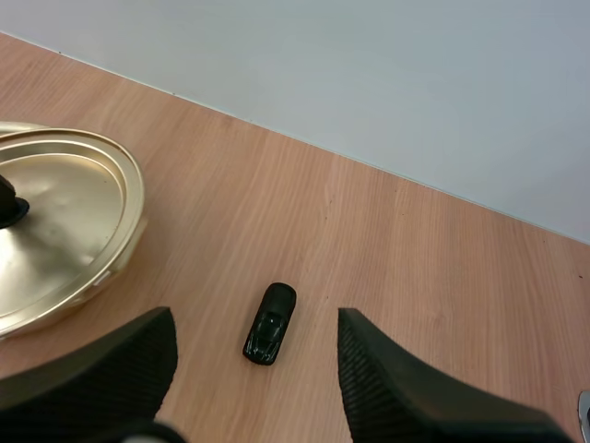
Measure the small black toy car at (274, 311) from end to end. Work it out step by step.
True span ≈ 6.7 cm
Opposite edges: (256, 362), (284, 284)
Span in the image = sqrt((284 - 256)^2 + (362 - 284)^2) = 83 px
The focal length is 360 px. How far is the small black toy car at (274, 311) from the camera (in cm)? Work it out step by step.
Distance from the camera = focal length * true span / span in the image = 360 * 6.7 / 83 = 29.1 cm
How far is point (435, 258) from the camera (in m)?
0.38
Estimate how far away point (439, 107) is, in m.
0.35
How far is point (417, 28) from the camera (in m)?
0.30
